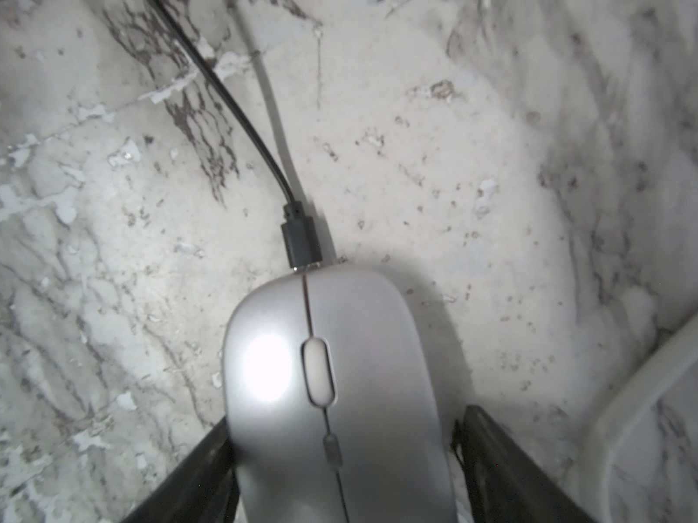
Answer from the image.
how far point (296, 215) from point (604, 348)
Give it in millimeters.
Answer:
Around 107 mm
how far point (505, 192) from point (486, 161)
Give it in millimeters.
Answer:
Around 11 mm
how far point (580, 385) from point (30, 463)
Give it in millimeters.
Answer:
Around 189 mm
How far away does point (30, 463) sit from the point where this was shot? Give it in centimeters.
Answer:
Around 10.0 cm
